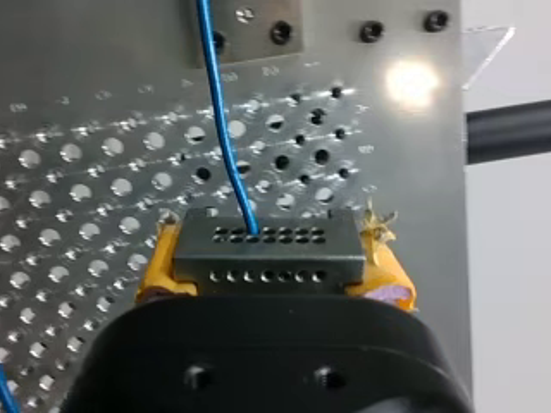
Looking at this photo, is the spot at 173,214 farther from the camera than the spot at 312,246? Yes.
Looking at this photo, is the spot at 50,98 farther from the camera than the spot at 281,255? Yes.
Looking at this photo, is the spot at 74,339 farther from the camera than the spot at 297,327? Yes.
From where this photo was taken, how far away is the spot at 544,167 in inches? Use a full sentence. The spot at 544,167 appears at a camera distance of 12.8 in.
